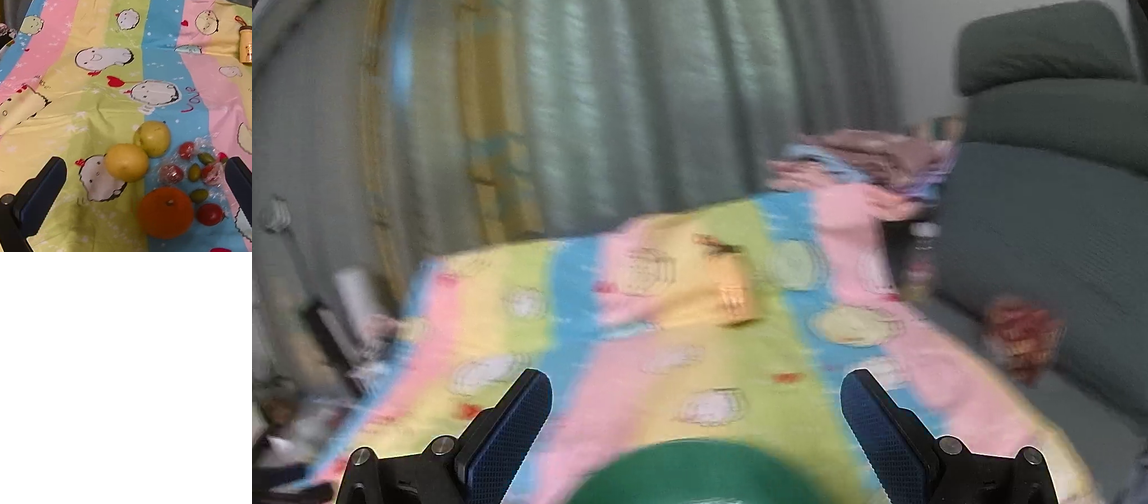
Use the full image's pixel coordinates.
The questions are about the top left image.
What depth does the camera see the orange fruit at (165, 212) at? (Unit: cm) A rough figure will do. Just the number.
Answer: 18
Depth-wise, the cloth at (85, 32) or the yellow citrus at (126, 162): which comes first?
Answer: yellow citrus
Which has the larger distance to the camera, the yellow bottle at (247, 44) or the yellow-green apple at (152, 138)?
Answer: yellow bottle
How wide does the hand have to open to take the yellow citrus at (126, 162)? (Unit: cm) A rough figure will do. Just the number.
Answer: 6
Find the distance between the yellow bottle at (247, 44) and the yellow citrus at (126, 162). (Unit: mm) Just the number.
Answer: 598
